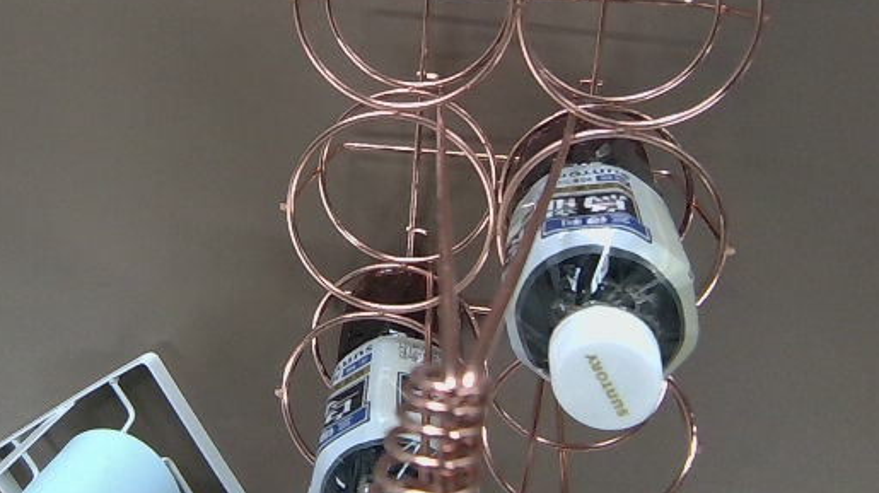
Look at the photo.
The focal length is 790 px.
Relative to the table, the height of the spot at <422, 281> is 0.047 m.
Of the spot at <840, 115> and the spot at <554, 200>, the spot at <840, 115> is lower.
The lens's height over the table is 0.431 m.
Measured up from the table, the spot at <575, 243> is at 0.155 m.
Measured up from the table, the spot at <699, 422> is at 0.000 m.
